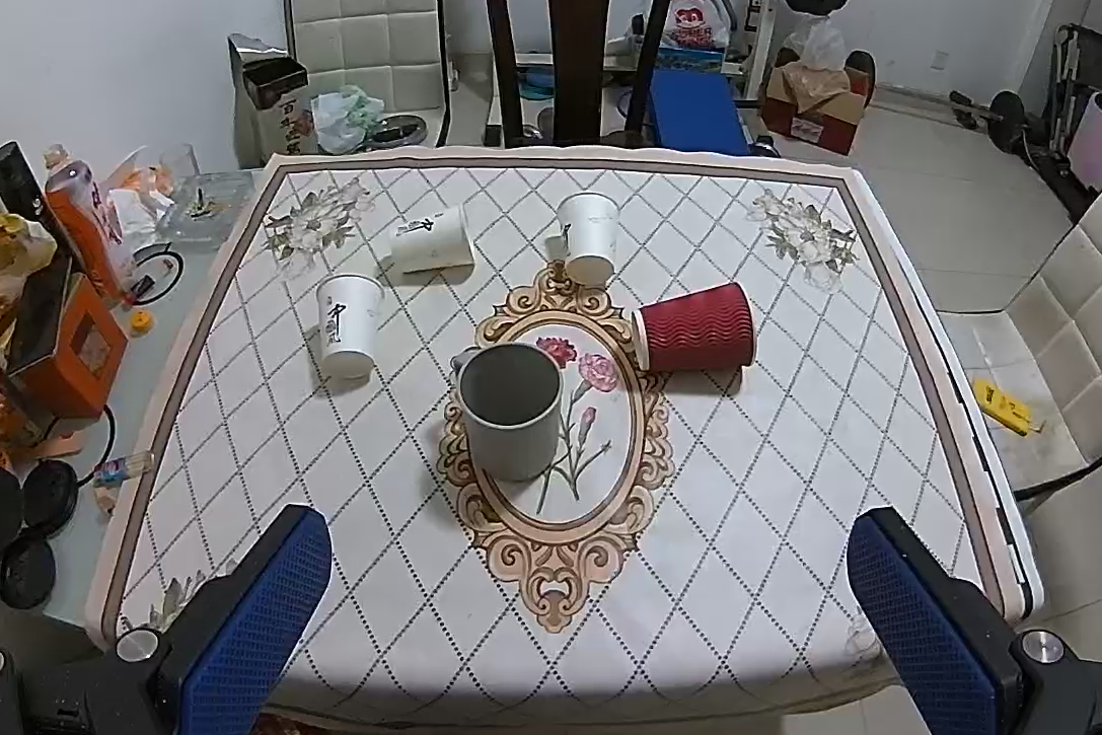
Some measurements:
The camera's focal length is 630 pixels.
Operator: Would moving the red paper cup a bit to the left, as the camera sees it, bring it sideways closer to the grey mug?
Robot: yes
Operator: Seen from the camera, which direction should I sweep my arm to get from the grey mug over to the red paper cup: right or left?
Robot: right
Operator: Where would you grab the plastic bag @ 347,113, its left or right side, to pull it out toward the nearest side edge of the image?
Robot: left
